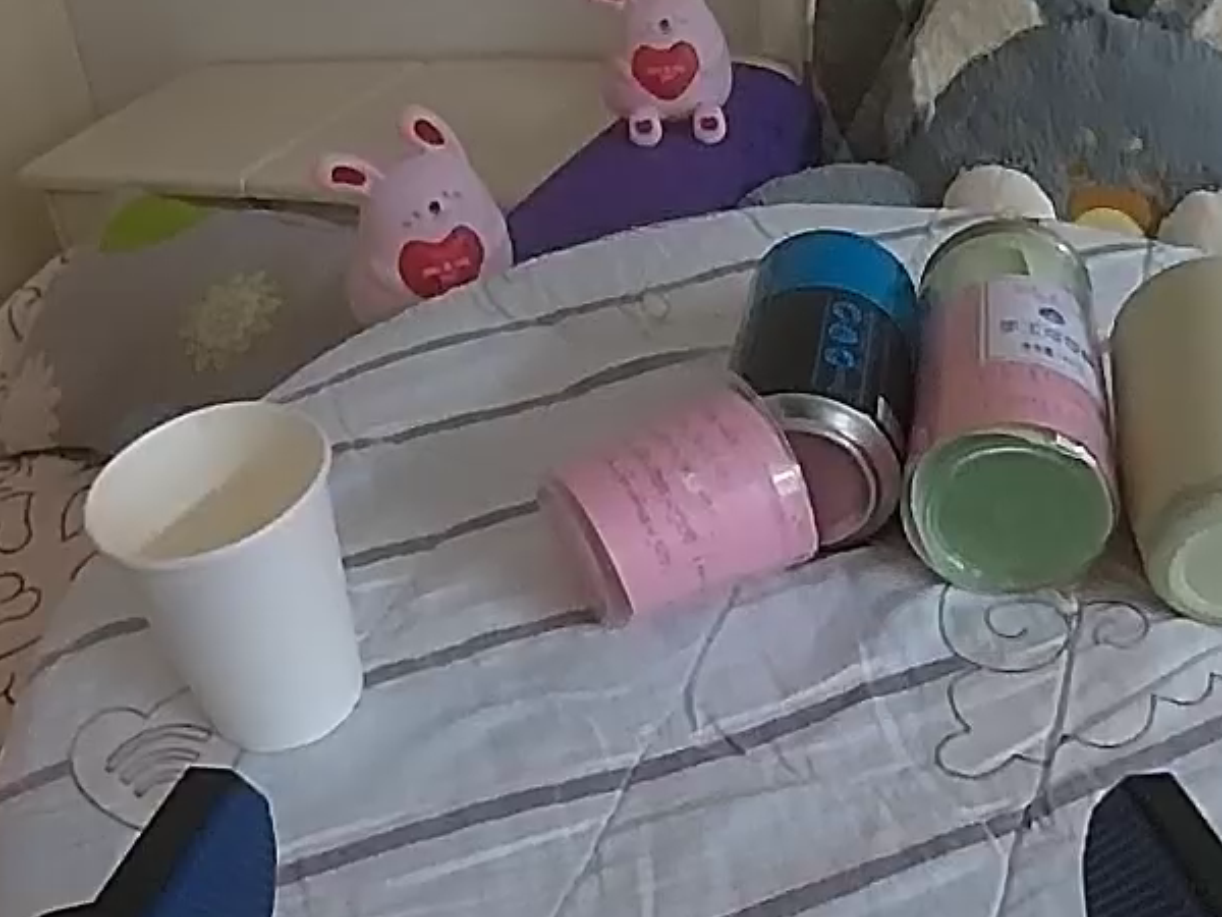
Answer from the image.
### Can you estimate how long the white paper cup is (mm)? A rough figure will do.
103 millimeters

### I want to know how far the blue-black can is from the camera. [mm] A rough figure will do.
407 millimeters

